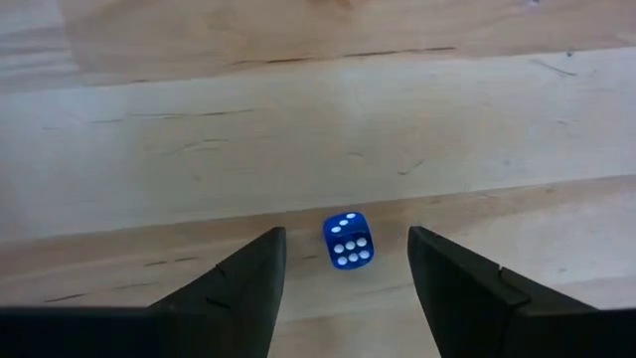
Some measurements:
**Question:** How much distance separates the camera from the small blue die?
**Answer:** 101 mm.

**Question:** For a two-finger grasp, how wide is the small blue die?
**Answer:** 14 mm.

